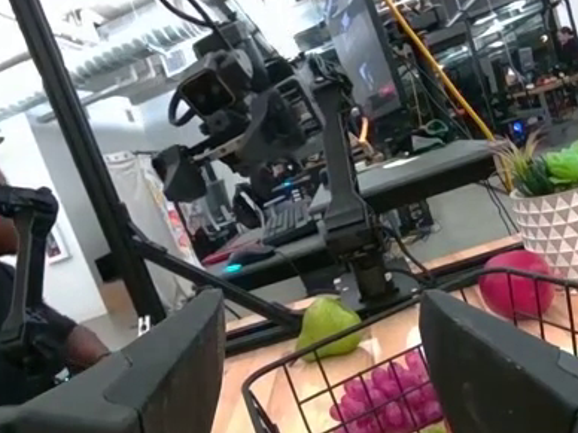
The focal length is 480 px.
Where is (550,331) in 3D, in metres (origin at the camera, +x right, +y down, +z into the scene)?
(0.292, 0.128, 0.535)

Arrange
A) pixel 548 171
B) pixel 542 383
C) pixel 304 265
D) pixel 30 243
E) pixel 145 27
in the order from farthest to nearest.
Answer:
pixel 145 27
pixel 304 265
pixel 30 243
pixel 548 171
pixel 542 383

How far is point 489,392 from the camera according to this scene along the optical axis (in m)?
0.077

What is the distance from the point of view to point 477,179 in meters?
1.117

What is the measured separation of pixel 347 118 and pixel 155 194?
4097mm

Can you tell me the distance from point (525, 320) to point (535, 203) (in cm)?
14.2

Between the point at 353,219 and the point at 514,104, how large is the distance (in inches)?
186.16

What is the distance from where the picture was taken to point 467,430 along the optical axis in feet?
0.279

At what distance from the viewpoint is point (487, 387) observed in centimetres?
7.8

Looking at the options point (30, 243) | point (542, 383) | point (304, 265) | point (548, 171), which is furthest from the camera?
point (304, 265)

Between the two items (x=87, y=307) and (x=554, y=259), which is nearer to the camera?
(x=554, y=259)

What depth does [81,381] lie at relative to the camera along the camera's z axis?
6.4cm

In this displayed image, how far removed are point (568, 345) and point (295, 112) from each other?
371 millimetres

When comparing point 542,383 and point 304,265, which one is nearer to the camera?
point 542,383

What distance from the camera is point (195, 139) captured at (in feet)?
1.695

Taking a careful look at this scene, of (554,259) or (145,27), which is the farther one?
(145,27)

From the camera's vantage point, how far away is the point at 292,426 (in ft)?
1.718

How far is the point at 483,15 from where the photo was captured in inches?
195.95

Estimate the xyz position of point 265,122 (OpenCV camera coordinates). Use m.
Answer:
(-0.021, -0.085, 0.438)

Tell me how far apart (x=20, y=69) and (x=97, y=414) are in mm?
4837

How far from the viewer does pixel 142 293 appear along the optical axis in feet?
2.655

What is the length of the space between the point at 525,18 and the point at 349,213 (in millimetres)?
5156

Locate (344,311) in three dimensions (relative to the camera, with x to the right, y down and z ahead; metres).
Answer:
(0.076, 0.130, 0.656)
